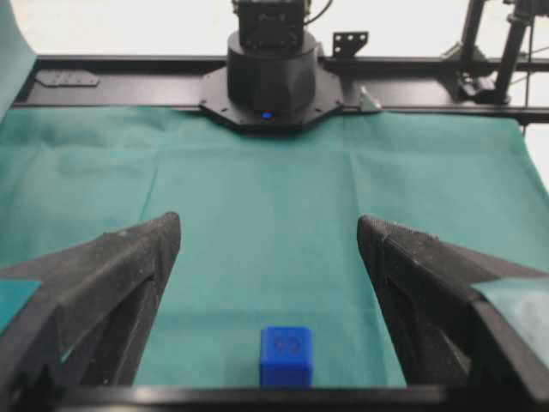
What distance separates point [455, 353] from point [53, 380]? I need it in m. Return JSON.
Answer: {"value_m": 0.084}
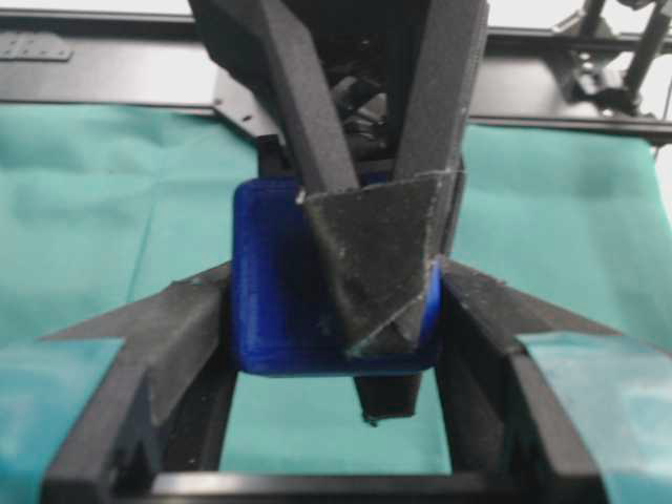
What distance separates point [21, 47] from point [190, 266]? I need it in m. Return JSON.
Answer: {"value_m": 0.380}
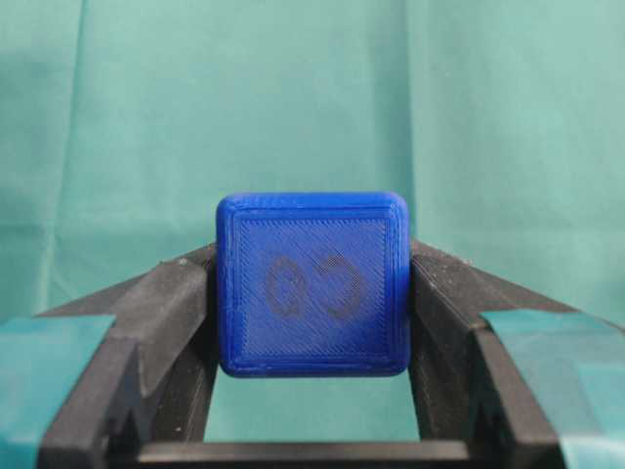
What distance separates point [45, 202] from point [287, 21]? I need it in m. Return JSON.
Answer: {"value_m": 0.215}
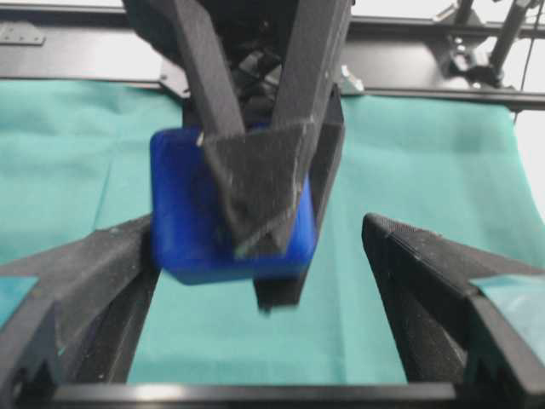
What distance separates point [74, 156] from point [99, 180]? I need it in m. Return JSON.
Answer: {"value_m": 0.047}
